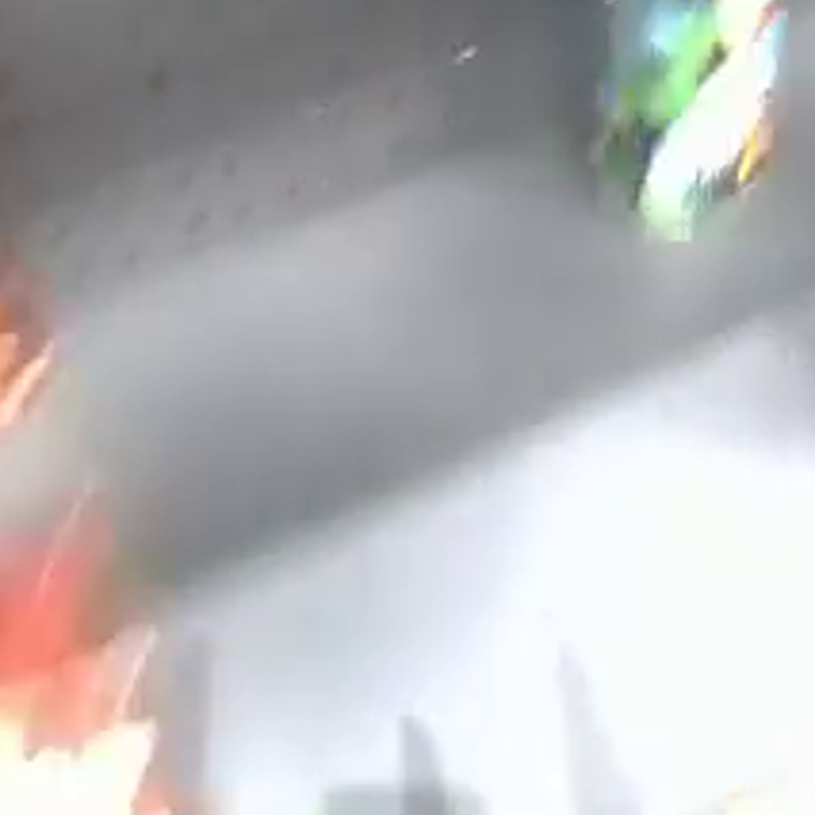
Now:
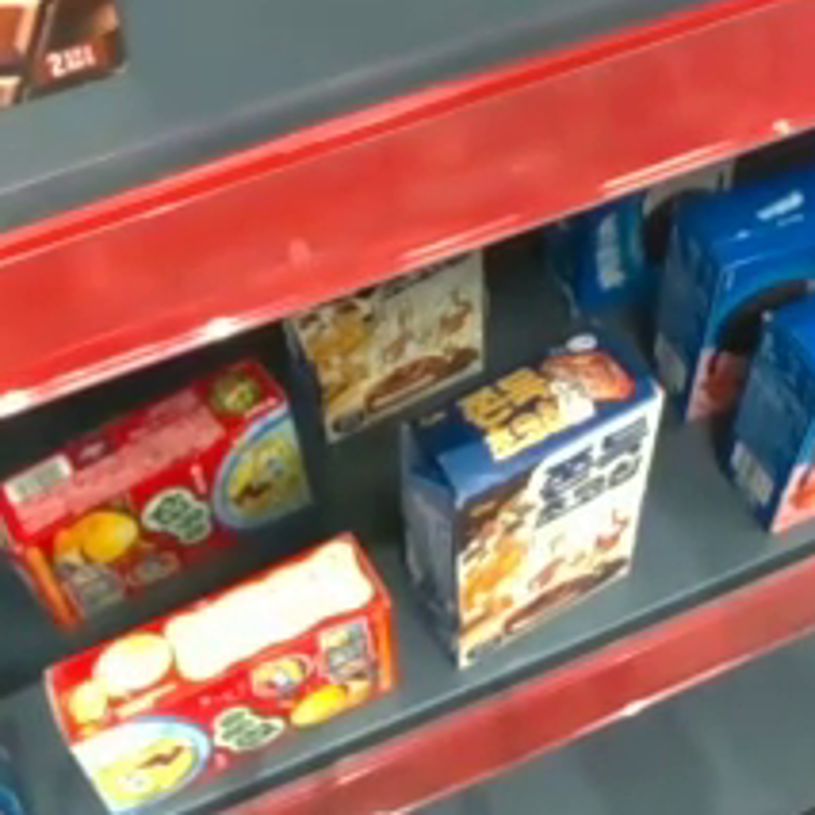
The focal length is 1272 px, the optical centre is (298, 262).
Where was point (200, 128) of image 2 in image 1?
out of view
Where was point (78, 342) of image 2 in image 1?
out of view
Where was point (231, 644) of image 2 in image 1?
out of view
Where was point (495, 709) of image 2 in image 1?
out of view
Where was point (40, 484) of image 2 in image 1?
out of view
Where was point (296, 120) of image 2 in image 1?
out of view
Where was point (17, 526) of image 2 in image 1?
out of view
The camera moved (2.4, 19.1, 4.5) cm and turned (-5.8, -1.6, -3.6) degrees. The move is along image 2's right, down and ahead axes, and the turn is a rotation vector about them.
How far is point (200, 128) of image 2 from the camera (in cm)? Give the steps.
Same point in image 1: out of view, so can't triangulate
Depth by eye ≈ 27.7 cm
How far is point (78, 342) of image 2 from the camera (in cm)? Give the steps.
Same point in image 1: out of view, so can't triangulate
Depth by eye ≈ 27.1 cm
